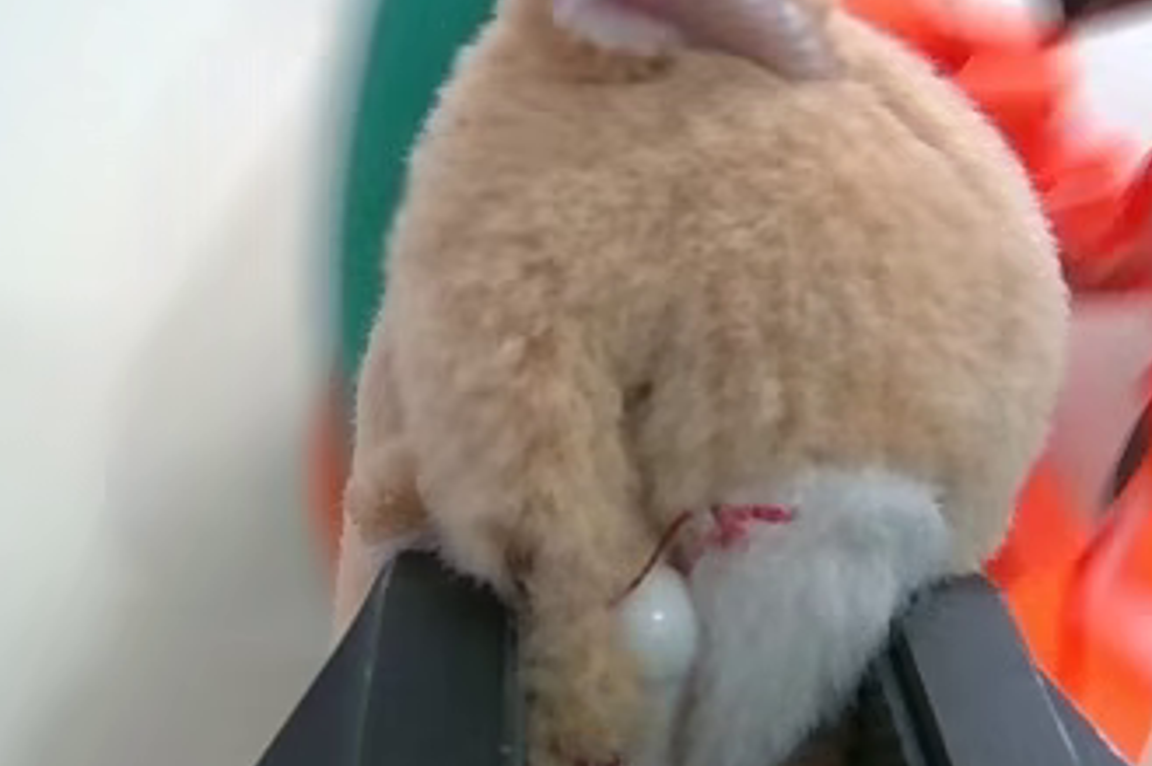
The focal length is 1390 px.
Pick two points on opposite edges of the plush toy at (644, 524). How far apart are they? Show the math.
True span ≈ 3.4 cm
Edges: (355, 416), (897, 618)
Span in pixels = √((897 - 355)² + (618 - 416)²) = 578 px
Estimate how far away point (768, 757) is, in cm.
7.4
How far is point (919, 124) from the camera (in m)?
0.082
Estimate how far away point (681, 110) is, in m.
0.080
